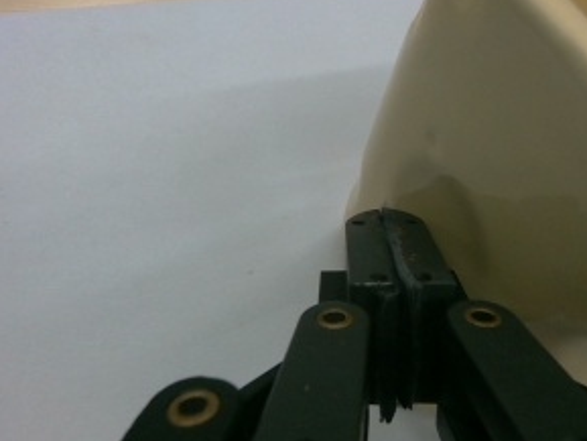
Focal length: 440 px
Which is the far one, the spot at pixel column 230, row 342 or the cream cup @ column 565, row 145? the spot at pixel column 230, row 342
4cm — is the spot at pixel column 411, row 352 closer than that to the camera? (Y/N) N
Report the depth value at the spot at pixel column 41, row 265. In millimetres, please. 150mm
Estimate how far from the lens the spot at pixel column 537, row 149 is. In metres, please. 0.071m
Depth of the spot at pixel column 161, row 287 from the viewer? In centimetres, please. 14.9cm
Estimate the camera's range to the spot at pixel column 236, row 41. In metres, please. 0.216m
